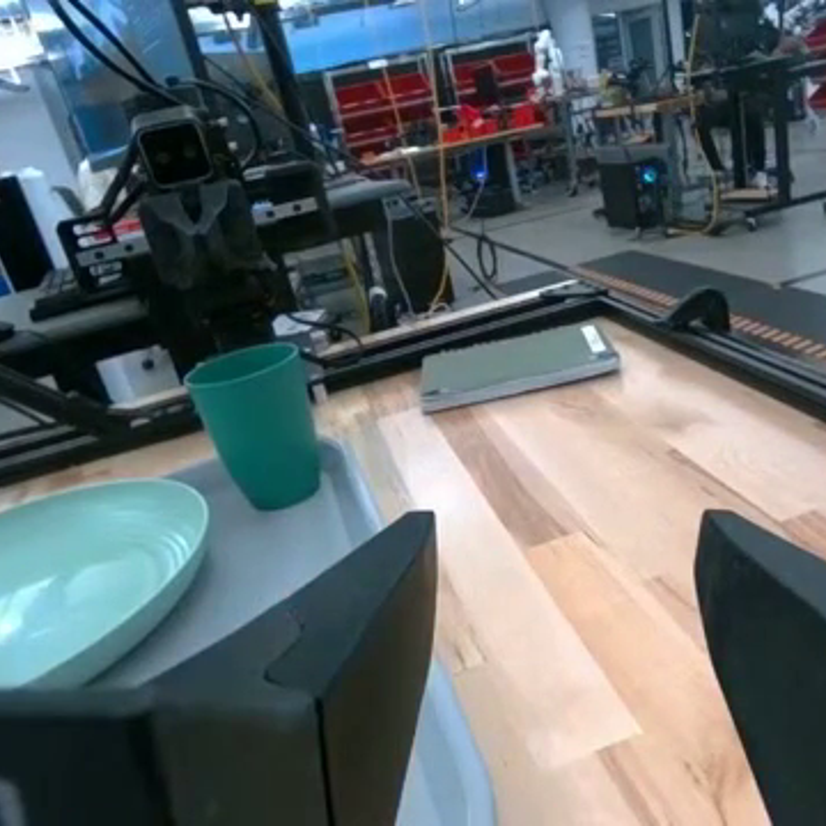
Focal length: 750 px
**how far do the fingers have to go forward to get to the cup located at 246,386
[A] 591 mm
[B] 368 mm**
[B] 368 mm

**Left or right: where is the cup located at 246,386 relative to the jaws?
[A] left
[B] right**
[A] left

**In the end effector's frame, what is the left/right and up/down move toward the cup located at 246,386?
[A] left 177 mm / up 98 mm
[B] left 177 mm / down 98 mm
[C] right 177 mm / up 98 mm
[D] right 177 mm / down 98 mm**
[B] left 177 mm / down 98 mm

